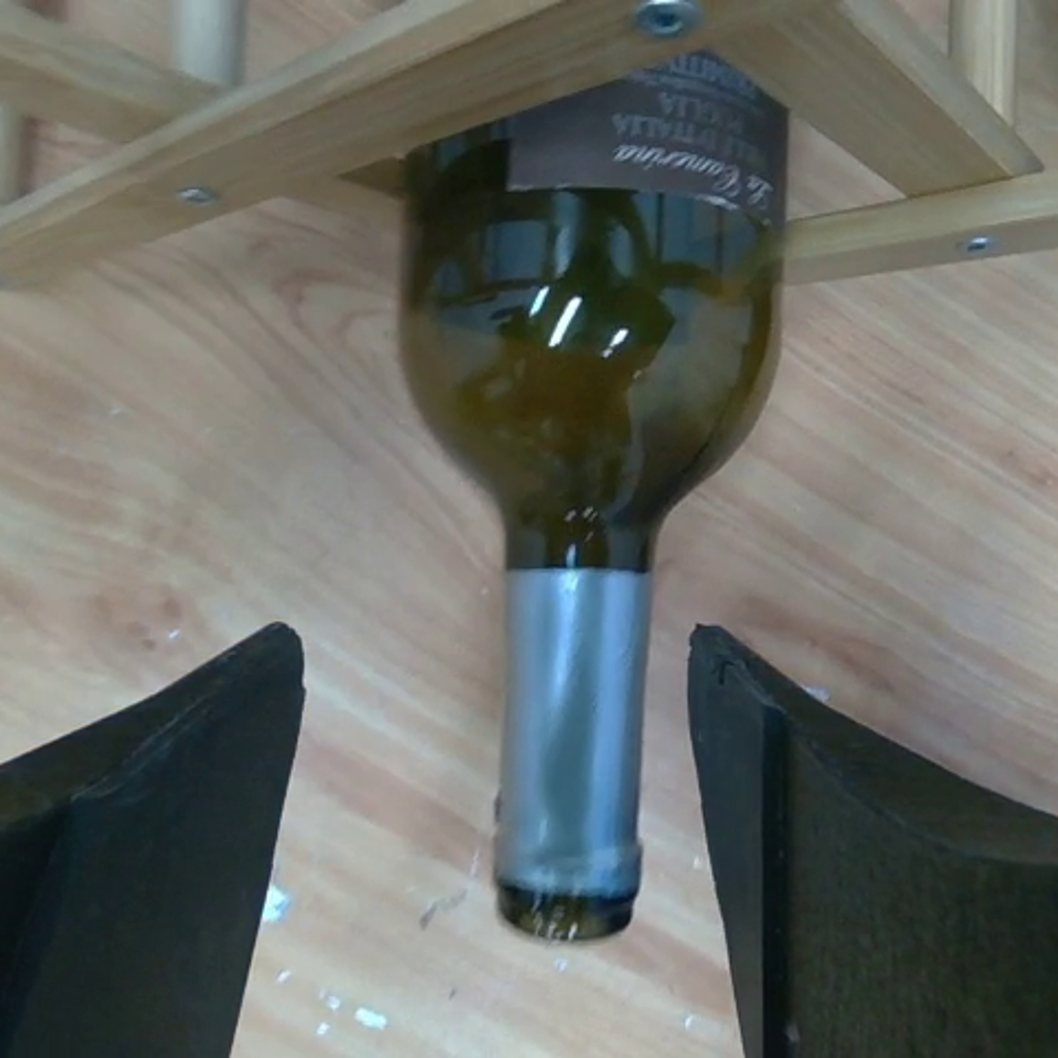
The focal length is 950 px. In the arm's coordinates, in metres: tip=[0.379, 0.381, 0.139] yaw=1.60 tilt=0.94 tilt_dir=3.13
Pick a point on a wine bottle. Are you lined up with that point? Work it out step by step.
Wine bottle: at (589, 320)
Where the gripper would land if lowered vertically: (490, 623)
Error right in the image ≈ 0.016 m
Error up in the image ≈ 0.054 m
Image right, in the arm's axes = (cos(yaw), sin(yaw)) = (cos(1.60), sin(1.60)) = (-0.029, 1.000)
Image up, in the arm's axes = (-sin(yaw), cos(yaw)) = (-1.000, -0.029)
Move = error right × image right + error up × image up = 0.016 × (-0.029, 1.000) + 0.054 × (-1.000, -0.029) = (-0.054, 0.014) m
Goal = tip + move = (0.379, 0.381) + (-0.054, 0.014) = (0.325, 0.395) m
Distance to move = √((-0.054)² + 0.014²) = 0.056 m
Lined up (within 0.02 m)? 0.056 ≥ 0.02, so no
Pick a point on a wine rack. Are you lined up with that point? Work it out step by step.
Wine rack: at (225, 142)
Where the gripper would land if lowered vertically: (490, 623)
Error right in the image ≈ -0.044 m
Error up in the image ≈ 0.081 m
Image right, in the arm's axes = (cos(yaw), sin(yaw)) = (cos(1.60), sin(1.60)) = (-0.029, 1.000)
Image up, in the arm's axes = (-sin(yaw), cos(yaw)) = (-1.000, -0.029)
Move = error right × image right + error up × image up = -0.044 × (-0.029, 1.000) + 0.081 × (-1.000, -0.029) = (-0.080, -0.046) m
Goal = tip + move = (0.379, 0.381) + (-0.080, -0.046) = (0.299, 0.335) m
Distance to move = √((-0.080)² + (-0.046)²) = 0.092 m
Lined up (within 0.02 m)? 0.092 ≥ 0.02, so no
